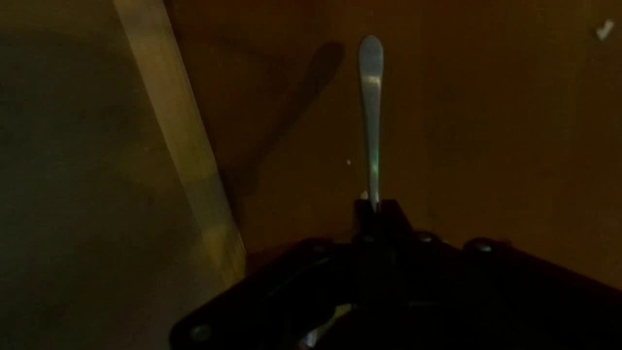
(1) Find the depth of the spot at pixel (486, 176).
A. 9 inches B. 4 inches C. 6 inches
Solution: A
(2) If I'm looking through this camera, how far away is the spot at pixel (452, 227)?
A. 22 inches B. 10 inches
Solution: B
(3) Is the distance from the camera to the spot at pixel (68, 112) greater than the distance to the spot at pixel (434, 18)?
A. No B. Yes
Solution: A
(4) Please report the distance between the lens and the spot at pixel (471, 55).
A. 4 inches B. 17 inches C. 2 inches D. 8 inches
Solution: D
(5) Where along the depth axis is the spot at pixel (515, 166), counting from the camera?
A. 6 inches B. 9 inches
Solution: B
